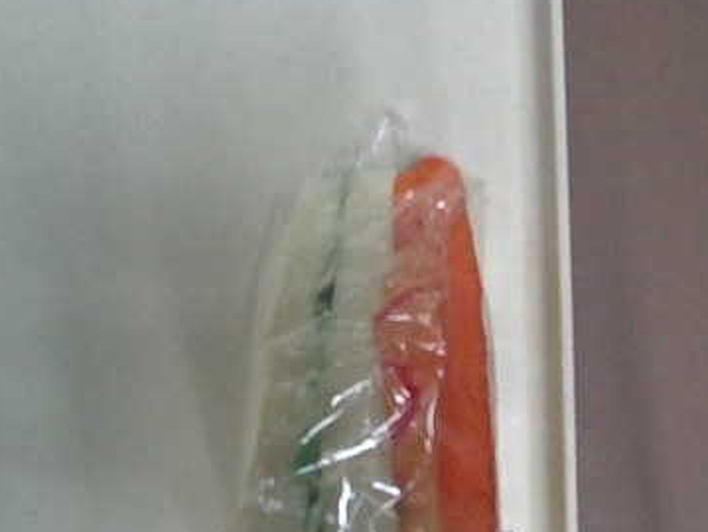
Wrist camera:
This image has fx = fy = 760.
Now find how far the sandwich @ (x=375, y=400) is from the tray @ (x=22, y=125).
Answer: roughly 13.2 cm
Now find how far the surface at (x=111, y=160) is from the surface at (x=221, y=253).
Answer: roughly 3.7 cm
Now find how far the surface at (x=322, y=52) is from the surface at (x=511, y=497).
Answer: roughly 13.4 cm
